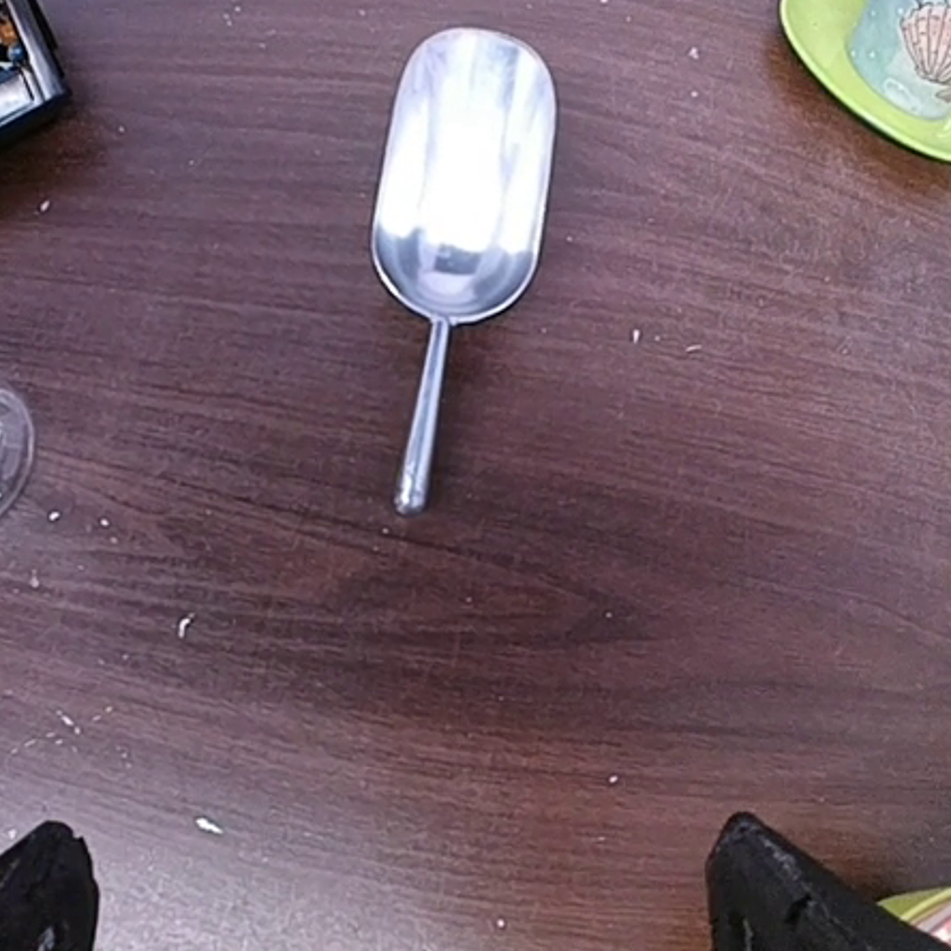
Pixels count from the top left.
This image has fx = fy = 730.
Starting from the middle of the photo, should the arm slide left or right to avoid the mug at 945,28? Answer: left
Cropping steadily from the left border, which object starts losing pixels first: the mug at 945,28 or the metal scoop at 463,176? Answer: the metal scoop
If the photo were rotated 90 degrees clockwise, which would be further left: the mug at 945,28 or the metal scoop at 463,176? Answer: the metal scoop
